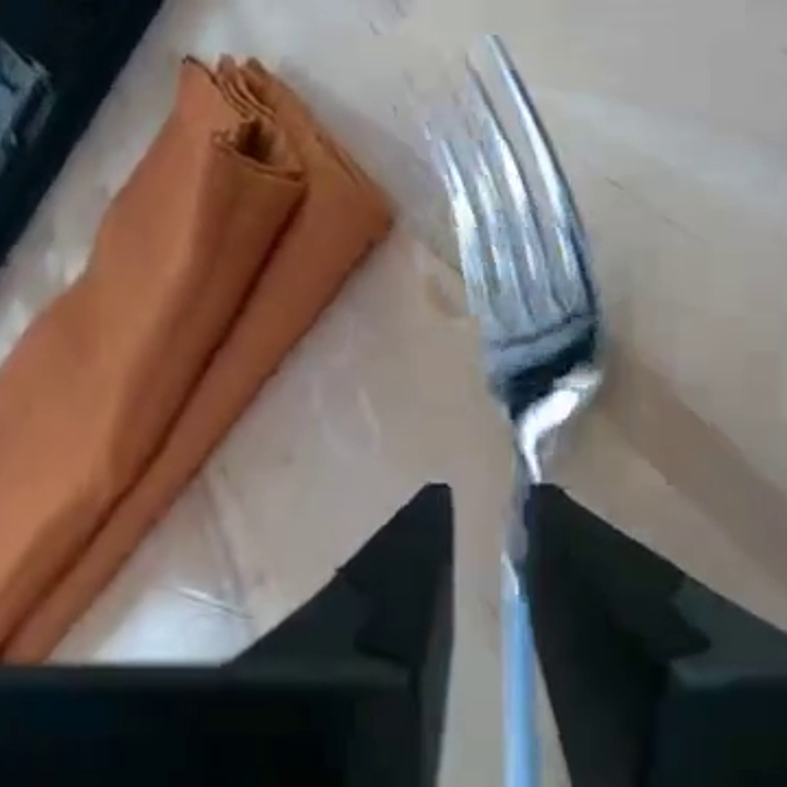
From the camera's view, the hand is located, with respect to the orange napkin at [147, 348], on the right.
Since the orange napkin at [147, 348] won't move, the fork at [512, 261] must go to the left in the image to meet it.
Gripper direction (vertical, image) to get away from the fork at [512, 261]: down.
